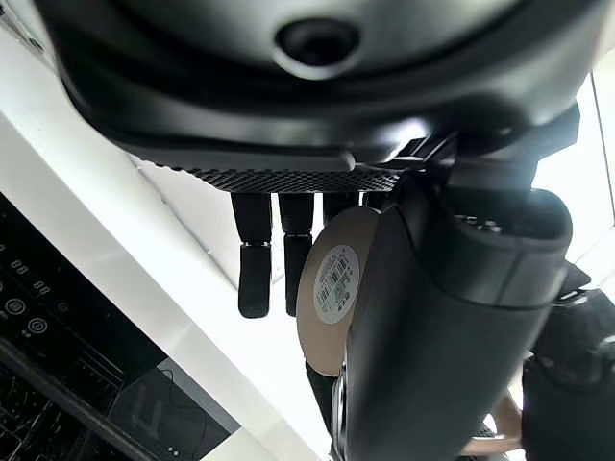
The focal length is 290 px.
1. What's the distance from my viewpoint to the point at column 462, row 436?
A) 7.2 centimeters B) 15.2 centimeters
A
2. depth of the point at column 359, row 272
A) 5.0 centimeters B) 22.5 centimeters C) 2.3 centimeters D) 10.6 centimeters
D
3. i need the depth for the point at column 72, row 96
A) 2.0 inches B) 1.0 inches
A
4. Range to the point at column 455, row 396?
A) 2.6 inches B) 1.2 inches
A
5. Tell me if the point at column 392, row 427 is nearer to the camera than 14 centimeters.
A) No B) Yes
B
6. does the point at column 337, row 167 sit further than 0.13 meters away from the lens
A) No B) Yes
A
